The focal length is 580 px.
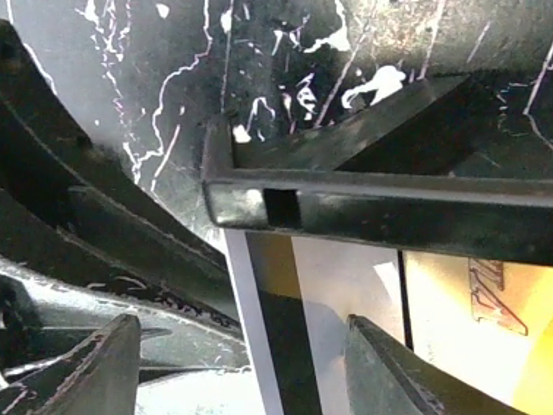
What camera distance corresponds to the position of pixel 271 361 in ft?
0.397

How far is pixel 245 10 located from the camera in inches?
6.97

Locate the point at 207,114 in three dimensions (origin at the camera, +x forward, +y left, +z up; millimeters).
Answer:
(202, 24, 32)

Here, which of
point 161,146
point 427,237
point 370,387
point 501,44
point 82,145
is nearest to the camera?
point 427,237

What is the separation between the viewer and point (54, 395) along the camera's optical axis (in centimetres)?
8.8

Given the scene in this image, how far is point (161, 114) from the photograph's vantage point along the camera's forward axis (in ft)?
0.702

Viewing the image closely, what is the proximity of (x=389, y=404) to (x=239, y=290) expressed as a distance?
0.035 m

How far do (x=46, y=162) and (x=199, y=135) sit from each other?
63mm

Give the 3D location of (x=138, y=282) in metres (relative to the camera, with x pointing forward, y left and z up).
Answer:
(0.156, 0.038, -0.021)

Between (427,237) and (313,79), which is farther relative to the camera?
(313,79)

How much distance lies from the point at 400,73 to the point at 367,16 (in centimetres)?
1.7

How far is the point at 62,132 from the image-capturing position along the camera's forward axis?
164 mm

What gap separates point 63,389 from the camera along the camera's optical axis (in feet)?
0.295

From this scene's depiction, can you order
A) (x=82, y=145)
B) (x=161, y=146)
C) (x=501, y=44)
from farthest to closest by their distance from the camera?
(x=161, y=146) → (x=82, y=145) → (x=501, y=44)

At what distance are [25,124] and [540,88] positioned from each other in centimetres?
13.0

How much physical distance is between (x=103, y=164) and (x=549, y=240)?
13.3cm

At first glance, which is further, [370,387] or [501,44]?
[501,44]

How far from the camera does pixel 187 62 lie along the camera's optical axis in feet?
0.648

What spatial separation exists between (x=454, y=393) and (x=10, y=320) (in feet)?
0.406

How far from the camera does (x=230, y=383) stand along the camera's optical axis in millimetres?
256

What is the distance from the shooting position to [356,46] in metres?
0.161

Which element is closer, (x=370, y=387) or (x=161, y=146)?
(x=370, y=387)

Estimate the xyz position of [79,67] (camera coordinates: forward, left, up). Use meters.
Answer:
(0.230, 0.079, 0.056)
